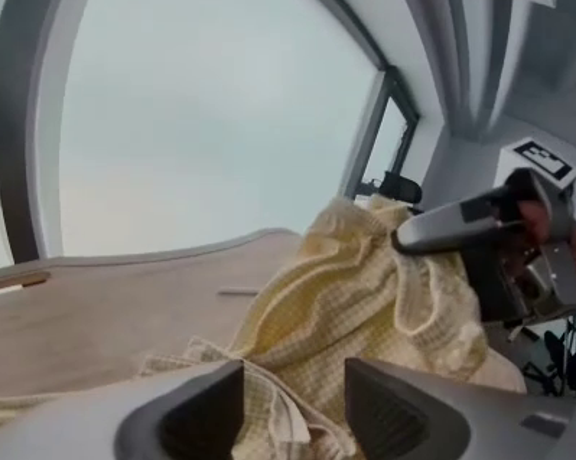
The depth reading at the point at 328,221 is 7 in.
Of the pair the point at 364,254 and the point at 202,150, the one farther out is the point at 202,150.
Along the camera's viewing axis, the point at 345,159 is 58 in out.
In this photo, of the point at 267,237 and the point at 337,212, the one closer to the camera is the point at 337,212.
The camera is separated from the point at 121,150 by 22 in.
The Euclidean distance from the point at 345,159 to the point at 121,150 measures 51 in.
